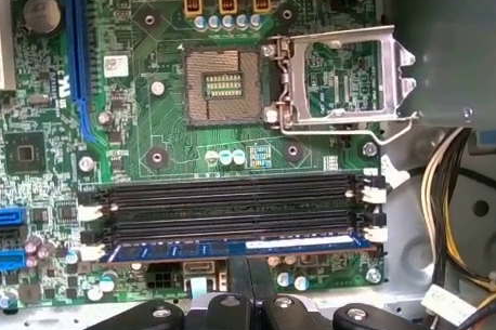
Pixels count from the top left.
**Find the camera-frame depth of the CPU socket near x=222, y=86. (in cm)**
about 23.5cm

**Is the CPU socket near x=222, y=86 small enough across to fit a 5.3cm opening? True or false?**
true

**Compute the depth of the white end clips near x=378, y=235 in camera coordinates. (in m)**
about 0.224m

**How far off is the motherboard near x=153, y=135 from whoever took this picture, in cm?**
about 23.6cm

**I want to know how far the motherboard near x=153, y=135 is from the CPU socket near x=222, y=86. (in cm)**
about 4.7cm

